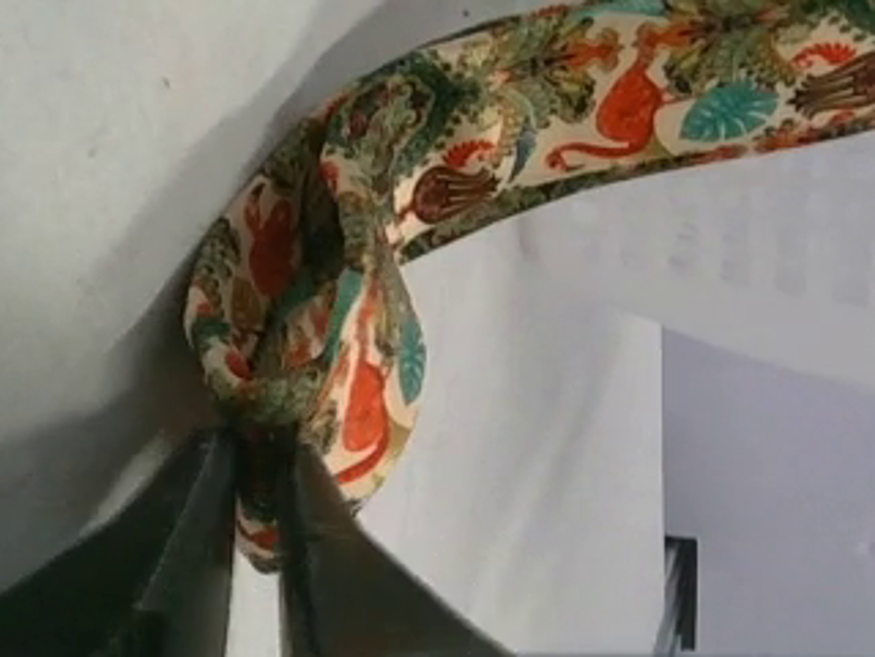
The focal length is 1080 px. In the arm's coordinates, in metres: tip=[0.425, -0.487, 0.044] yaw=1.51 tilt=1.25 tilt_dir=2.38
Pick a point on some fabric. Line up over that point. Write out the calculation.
Fabric: at (827, 42)
Going straight down, the gripper lands at: (130, 445)
Gap right in the picture ≈ 0.084 m
Gap up in the picture ≈ 0.066 m
Picture right, in the arm's axes = (cos(yaw), sin(yaw)) = (cos(1.51), sin(1.51)) = (0.061, 0.998)
Picture up, in the arm's axes = (-sin(yaw), cos(yaw)) = (-0.998, 0.061)
Move = gap right × picture right + gap up × picture up = 0.084 × (0.061, 0.998) + 0.066 × (-0.998, 0.061) = (-0.061, 0.088) m
New position = tip + move = (0.425, -0.487) + (-0.061, 0.088) = (0.364, -0.399) m
Distance to move = √((-0.061)² + 0.088²) = 0.107 m
Already lined up (within 0.02 m)? 0.107 ≥ 0.02, so no
